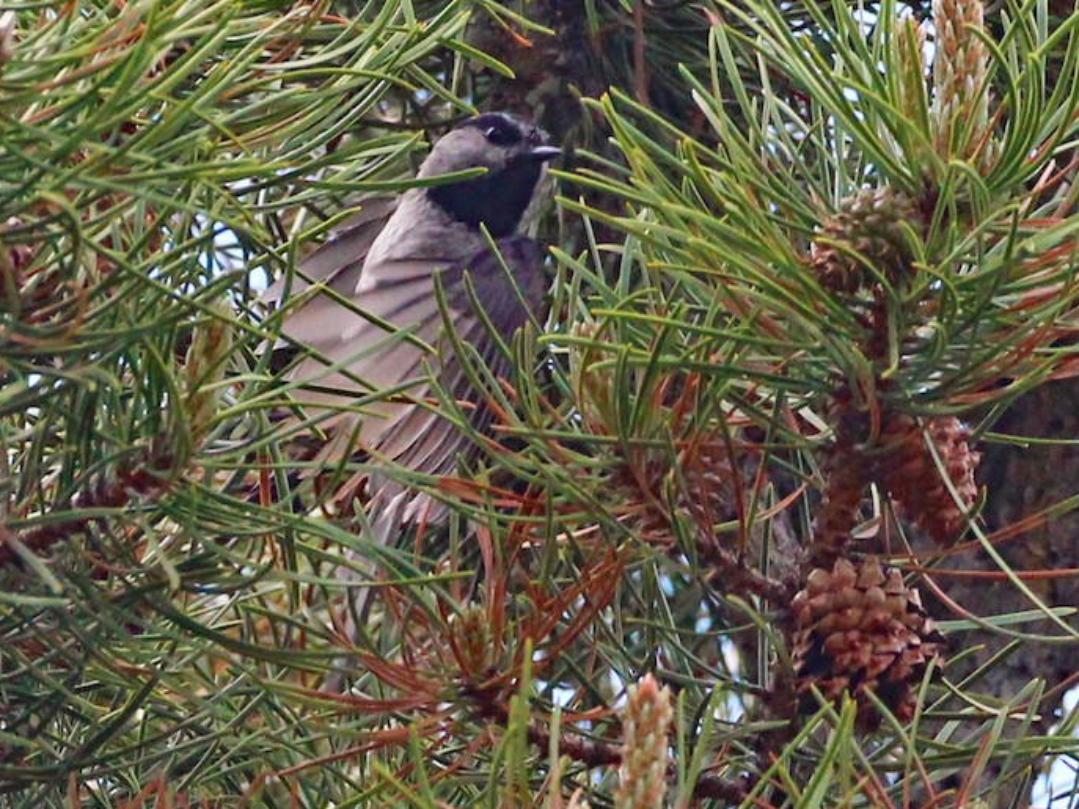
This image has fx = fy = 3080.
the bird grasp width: 0.067 m.
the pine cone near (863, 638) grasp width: 0.034 m.
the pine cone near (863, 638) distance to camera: 0.633 m.
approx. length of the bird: 0.138 m.
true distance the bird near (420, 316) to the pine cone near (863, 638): 0.296 m.
